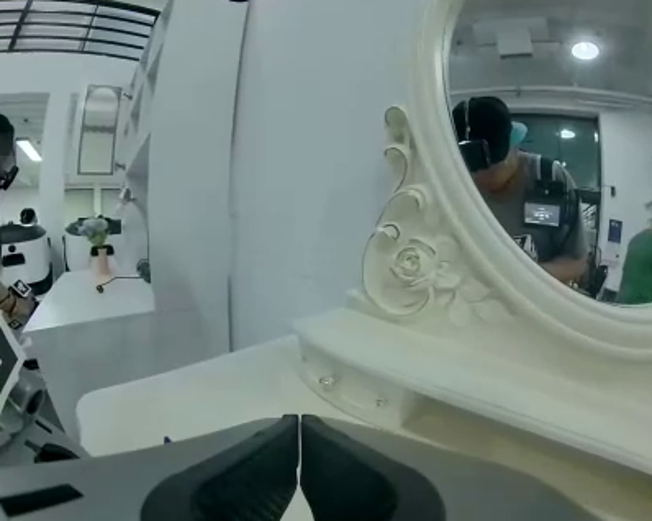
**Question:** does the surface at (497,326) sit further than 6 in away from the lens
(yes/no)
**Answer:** yes

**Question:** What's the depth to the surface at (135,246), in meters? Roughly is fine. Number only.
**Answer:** 1.03

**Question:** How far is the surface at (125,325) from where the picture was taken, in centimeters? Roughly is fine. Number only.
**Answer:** 54

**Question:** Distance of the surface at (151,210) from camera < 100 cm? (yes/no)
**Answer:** yes

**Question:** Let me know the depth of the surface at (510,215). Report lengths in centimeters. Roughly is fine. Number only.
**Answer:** 28

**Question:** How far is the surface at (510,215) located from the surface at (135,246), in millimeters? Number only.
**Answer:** 1400

